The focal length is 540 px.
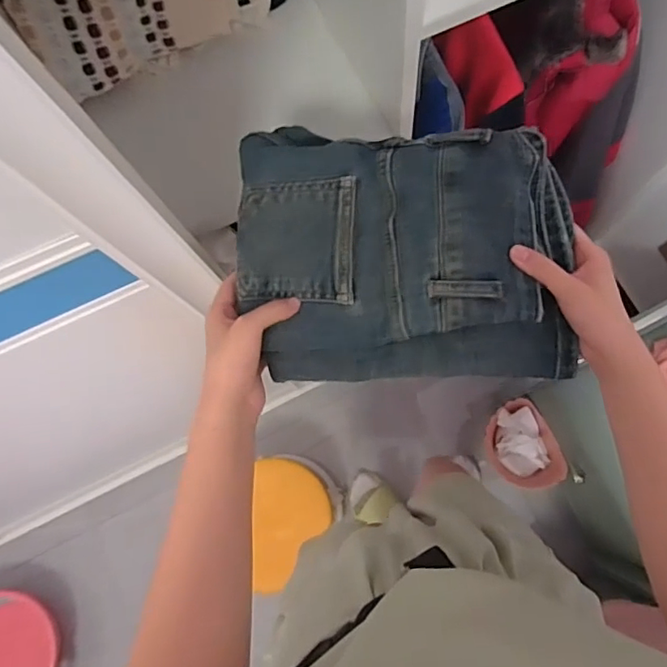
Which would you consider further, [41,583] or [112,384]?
[112,384]

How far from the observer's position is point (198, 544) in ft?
1.24

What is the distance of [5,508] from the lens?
1.47 meters

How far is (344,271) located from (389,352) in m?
0.08

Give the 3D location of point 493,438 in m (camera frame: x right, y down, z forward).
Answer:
(0.359, 0.221, 1.161)

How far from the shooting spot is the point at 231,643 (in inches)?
15.00

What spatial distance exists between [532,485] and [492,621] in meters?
0.91

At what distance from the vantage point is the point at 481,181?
16.52 inches

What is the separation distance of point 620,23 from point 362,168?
1.947ft

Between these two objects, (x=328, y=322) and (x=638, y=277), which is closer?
(x=328, y=322)

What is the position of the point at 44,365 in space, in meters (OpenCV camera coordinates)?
(-0.729, 0.070, 1.472)

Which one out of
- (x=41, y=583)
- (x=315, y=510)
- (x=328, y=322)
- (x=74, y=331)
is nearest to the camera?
(x=328, y=322)

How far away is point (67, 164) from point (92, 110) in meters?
0.40

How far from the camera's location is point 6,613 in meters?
1.35

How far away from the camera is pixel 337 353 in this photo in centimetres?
44.9

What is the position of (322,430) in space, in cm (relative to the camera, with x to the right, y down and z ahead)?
(-1.8, 25.4, 150.0)

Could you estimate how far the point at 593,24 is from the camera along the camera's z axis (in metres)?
0.71

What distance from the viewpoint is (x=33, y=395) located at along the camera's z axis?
147.0 cm

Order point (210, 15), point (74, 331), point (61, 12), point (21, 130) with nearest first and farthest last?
1. point (21, 130)
2. point (61, 12)
3. point (210, 15)
4. point (74, 331)

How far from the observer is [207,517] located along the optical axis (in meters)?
0.38

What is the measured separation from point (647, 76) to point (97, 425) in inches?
61.71

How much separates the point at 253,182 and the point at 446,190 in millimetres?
169
